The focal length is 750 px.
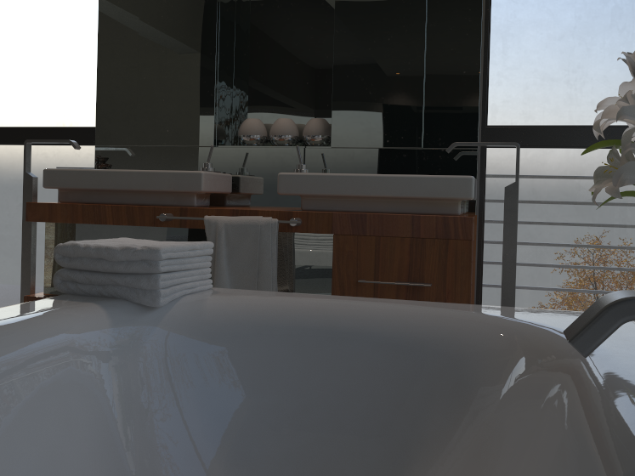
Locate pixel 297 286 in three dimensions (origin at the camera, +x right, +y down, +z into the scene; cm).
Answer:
(-8, 19, 294)

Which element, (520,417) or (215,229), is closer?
(520,417)

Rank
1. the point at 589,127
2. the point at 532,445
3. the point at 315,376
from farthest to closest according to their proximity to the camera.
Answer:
1. the point at 589,127
2. the point at 315,376
3. the point at 532,445

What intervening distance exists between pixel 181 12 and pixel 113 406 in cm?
231

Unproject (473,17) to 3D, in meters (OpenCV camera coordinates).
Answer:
(0.65, -0.92, 3.14)

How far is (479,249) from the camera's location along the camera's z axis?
3.20m

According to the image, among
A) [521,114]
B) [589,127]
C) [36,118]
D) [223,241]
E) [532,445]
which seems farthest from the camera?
[36,118]

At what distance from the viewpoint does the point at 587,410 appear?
3.52 feet

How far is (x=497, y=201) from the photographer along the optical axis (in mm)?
8812

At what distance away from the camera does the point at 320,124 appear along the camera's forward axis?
3.35 m

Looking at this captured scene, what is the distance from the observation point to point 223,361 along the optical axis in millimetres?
1801

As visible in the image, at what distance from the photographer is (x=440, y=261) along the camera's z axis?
276 centimetres

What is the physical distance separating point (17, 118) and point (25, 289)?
10.9 ft

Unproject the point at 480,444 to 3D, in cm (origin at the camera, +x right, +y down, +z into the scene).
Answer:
(32, 41, 154)

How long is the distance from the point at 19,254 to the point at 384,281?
4269 mm

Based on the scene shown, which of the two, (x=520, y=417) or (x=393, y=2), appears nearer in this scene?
(x=520, y=417)

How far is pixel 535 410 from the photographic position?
1.41 meters

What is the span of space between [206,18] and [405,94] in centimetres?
98

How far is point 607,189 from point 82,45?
5139 mm

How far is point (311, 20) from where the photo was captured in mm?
3522

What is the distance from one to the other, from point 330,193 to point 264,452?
4.42 feet

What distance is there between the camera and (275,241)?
2.81 m

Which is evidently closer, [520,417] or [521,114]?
[520,417]
